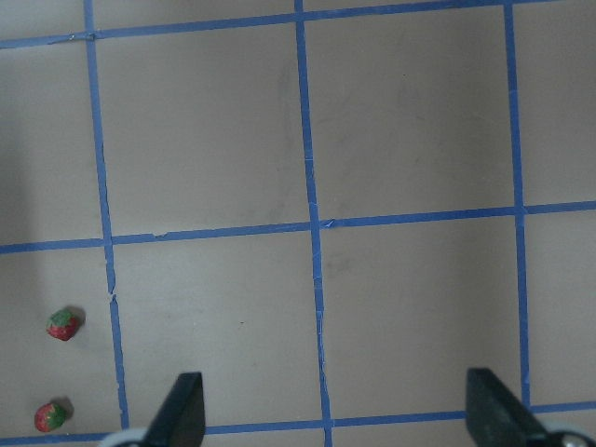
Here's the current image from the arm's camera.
**Question:** Sideways move to line up with the small red strawberry at (62,323), please. Use mm. No need to be exact.
**Answer:** left by 287

**Question:** Find the depth of the small red strawberry at (62,323). Use mm. No need to be exact.
**Answer:** 495

